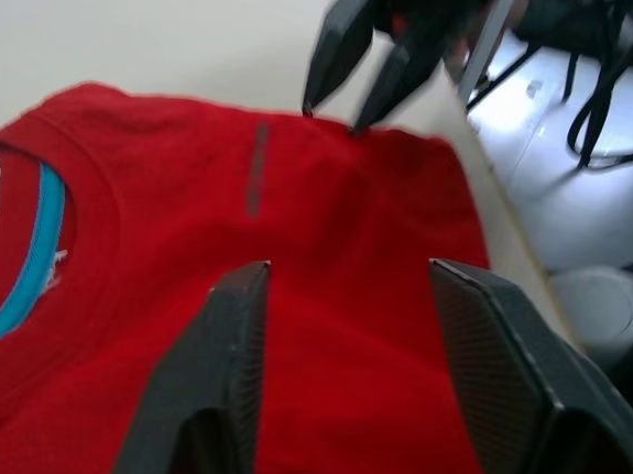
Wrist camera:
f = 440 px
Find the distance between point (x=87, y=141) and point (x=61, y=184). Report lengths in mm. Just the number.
26
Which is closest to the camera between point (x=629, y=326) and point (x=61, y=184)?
point (x=61, y=184)
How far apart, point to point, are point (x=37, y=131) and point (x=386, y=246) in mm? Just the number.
179
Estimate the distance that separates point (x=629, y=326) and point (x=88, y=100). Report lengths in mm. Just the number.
394
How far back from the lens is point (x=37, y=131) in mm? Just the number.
208
